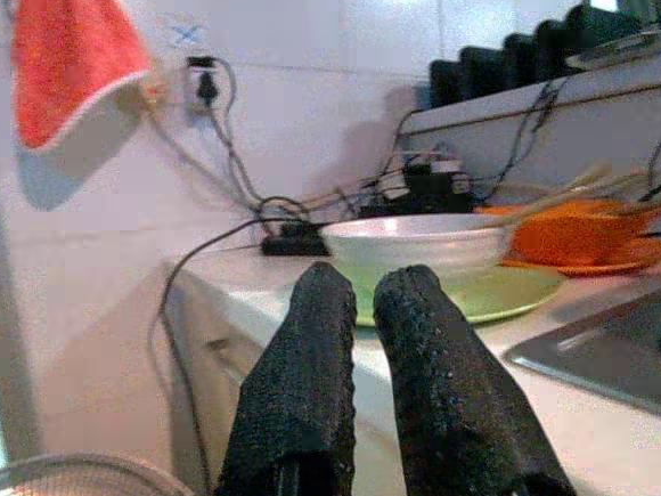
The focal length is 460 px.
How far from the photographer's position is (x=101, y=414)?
0.759m

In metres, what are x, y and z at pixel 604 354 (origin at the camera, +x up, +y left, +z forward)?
(-0.061, -0.158, 0.262)

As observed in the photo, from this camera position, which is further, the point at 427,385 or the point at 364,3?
the point at 364,3

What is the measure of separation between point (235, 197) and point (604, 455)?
73.4 cm

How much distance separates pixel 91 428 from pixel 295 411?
0.835 metres

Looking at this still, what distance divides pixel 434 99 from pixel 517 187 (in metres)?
0.289

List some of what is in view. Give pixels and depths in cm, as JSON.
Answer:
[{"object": "bowl", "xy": [416, 242], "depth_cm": 30.4}]

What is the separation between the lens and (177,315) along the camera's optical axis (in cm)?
73.5

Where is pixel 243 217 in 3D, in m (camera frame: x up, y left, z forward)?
(0.056, 0.159, 0.844)

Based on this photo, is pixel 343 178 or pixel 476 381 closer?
pixel 476 381

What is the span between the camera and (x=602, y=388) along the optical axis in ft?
0.727

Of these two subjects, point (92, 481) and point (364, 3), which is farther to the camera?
point (364, 3)

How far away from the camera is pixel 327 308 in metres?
0.083

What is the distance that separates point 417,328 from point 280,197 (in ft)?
2.624

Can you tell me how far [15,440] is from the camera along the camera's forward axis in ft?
2.580

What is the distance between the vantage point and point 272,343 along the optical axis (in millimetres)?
76

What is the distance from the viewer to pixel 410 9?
3.184 ft

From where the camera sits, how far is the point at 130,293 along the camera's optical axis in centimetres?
76.9
